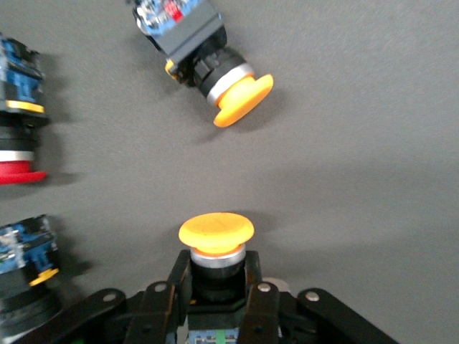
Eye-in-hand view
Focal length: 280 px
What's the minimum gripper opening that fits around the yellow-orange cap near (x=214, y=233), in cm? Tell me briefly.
That'd be about 3.8 centimetres.
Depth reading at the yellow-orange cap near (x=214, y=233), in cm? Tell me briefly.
Close to 13.5 centimetres.
